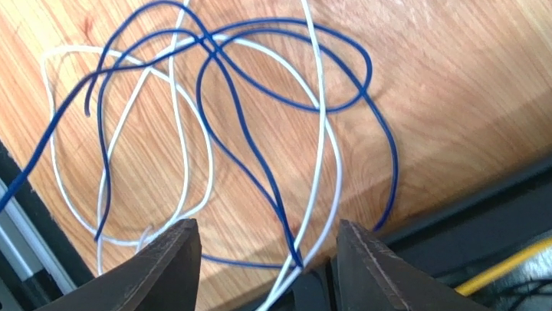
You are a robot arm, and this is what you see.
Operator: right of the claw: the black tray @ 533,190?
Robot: Yes
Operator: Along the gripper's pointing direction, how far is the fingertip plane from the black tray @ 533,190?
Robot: About 7 millimeters
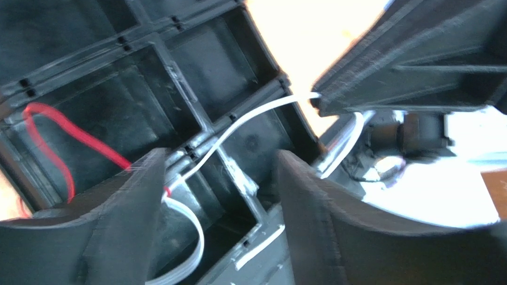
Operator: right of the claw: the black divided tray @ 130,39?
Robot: No
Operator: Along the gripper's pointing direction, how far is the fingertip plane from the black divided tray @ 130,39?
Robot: About 159 millimeters
